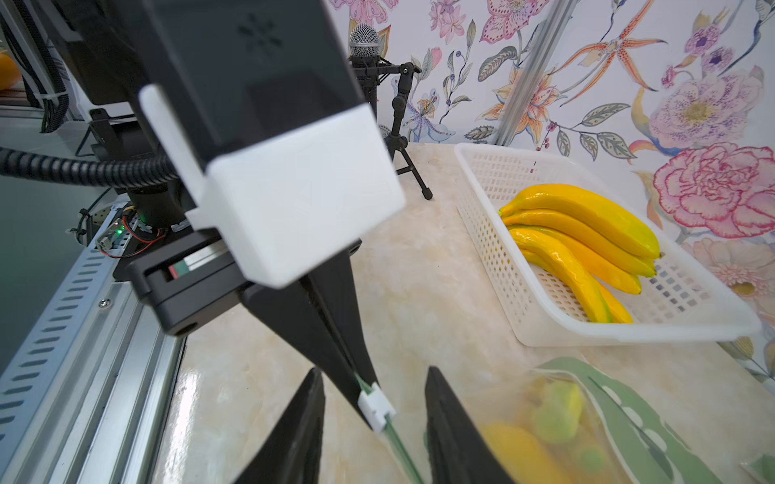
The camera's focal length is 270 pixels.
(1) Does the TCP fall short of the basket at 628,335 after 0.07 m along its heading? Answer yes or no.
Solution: yes
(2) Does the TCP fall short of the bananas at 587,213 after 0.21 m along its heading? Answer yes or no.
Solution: yes
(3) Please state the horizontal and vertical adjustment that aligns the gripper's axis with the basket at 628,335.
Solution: 23.3 cm right, 10.7 cm down
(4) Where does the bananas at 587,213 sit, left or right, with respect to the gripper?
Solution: right
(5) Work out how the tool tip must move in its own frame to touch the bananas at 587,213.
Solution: 29.5 cm right, 6.3 cm down, 29.4 cm forward
